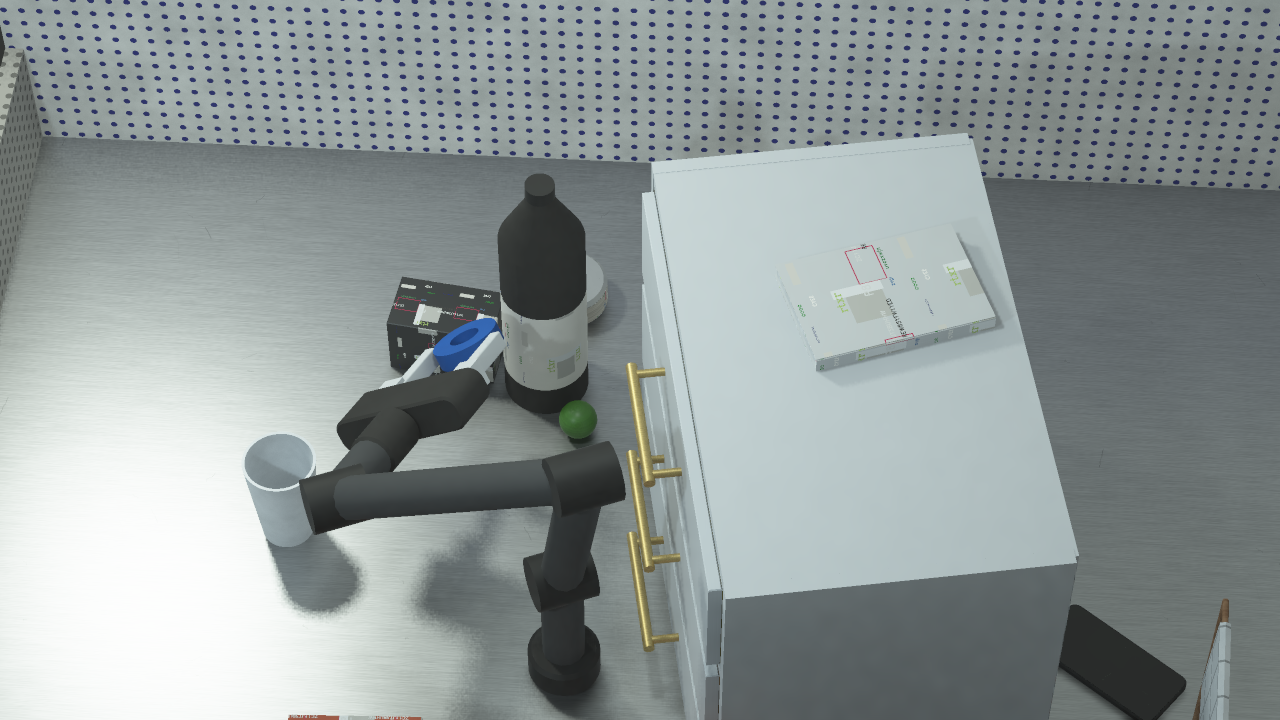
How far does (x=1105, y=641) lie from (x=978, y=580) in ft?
1.566

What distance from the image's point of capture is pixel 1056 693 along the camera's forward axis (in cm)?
312.4

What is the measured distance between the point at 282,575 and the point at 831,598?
28.53 inches

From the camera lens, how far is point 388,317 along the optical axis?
3.325 meters

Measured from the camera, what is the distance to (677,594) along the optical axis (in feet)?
9.979

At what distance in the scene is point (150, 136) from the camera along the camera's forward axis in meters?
3.574

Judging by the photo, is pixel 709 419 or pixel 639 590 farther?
pixel 639 590

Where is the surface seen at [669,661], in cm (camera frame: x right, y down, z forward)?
(2.9, 29.7, 314.8)

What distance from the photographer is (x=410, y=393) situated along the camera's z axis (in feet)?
10.159

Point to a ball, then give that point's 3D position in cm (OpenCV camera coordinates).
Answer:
[578,419], at (-6.3, 6.1, 329.0)

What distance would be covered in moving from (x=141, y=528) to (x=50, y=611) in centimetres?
13.0

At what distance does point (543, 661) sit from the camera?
3.106 meters

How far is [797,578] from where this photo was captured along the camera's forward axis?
270.4cm

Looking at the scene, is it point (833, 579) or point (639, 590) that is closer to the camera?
point (833, 579)

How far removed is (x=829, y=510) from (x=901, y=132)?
0.847 meters

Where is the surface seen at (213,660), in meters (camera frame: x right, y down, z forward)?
(-0.421, 0.297, 3.149)

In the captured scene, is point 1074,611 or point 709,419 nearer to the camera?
point 709,419

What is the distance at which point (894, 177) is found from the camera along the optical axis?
117.64 inches
